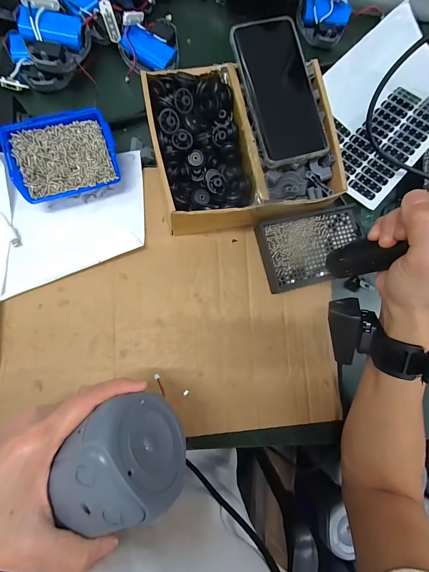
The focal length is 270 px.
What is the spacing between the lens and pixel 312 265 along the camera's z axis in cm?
34.7

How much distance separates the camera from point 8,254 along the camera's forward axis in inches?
12.11

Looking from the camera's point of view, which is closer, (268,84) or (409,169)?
(409,169)

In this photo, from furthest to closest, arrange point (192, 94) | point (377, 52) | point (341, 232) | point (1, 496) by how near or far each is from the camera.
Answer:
point (377, 52), point (341, 232), point (192, 94), point (1, 496)

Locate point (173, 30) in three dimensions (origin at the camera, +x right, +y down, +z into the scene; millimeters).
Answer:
(-54, -339, 362)

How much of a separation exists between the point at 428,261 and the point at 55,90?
1.456 ft

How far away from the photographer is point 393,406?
257mm

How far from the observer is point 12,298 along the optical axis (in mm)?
303

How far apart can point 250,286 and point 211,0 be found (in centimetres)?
42.1

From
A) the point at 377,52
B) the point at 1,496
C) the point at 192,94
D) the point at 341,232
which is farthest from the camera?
the point at 377,52

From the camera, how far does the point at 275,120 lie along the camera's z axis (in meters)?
0.442

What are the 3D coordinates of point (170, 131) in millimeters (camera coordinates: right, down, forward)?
(-49, -171, 302)

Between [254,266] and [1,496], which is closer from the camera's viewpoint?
[1,496]

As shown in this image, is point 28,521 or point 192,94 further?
point 192,94

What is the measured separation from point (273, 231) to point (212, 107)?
0.520 feet

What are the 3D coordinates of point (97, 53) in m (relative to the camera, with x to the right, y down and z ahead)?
(-0.158, -0.313, 0.367)

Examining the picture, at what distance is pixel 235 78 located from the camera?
304mm

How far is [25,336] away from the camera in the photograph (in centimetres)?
30.3

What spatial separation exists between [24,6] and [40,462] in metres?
0.453

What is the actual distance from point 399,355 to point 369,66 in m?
0.419

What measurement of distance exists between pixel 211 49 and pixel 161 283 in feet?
1.134

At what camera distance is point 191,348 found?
32.9cm

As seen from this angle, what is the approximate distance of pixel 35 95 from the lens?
35.0cm
